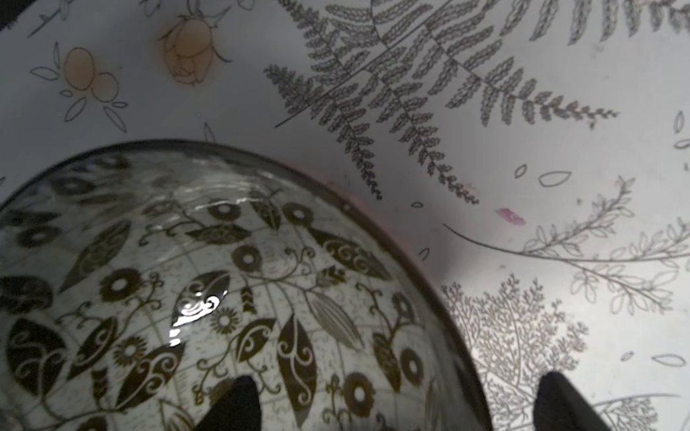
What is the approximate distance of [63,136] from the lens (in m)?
0.155

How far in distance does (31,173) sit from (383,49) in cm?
12.7

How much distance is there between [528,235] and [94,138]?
13.9 centimetres

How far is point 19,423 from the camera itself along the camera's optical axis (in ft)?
0.401

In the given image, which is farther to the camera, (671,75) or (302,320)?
(302,320)

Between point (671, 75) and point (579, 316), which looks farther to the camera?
point (579, 316)

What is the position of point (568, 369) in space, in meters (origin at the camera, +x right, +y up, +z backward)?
(0.066, -0.042, -0.133)

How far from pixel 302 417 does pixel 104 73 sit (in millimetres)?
117

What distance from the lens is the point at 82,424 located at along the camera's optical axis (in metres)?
0.133

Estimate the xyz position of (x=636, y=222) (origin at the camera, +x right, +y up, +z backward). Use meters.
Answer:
(0.079, -0.002, -0.115)

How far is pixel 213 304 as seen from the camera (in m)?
0.145

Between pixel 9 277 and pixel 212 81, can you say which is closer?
pixel 9 277

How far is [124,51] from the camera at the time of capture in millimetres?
140

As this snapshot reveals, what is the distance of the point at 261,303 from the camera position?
0.474ft

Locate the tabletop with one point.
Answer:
(644, 90)

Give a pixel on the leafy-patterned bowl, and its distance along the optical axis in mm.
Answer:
(198, 331), 146 mm

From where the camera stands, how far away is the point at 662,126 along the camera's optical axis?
0.348 ft

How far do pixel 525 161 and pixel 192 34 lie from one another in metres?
0.103

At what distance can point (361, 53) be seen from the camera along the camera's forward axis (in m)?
0.121
